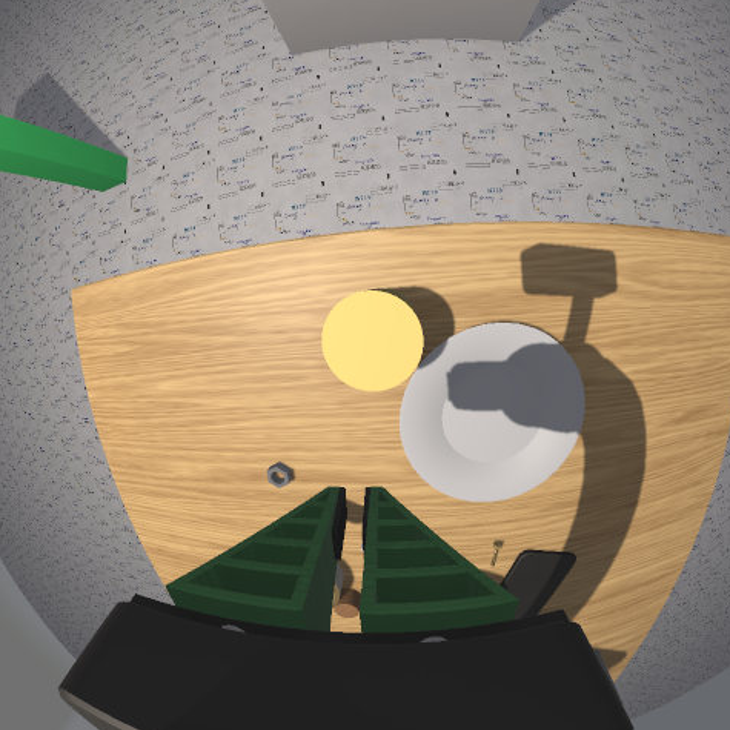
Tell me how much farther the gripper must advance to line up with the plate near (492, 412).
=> Ignoring sideways offset, the plate near (492, 412) is ahead of the fingertips along the approach axis by 159 mm.
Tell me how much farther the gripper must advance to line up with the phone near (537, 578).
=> Ignoring sideways offset, the phone near (537, 578) is ahead of the fingertips along the approach axis by 152 mm.
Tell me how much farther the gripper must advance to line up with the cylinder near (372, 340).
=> Ignoring sideways offset, the cylinder near (372, 340) is ahead of the fingertips along the approach axis by 98 mm.
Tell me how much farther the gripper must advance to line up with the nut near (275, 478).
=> Ignoring sideways offset, the nut near (275, 478) is ahead of the fingertips along the approach axis by 169 mm.
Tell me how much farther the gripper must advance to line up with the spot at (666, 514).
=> Ignoring sideways offset, the spot at (666, 514) is ahead of the fingertips along the approach axis by 150 mm.
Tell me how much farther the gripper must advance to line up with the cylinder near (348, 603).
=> Ignoring sideways offset, the cylinder near (348, 603) is ahead of the fingertips along the approach axis by 149 mm.
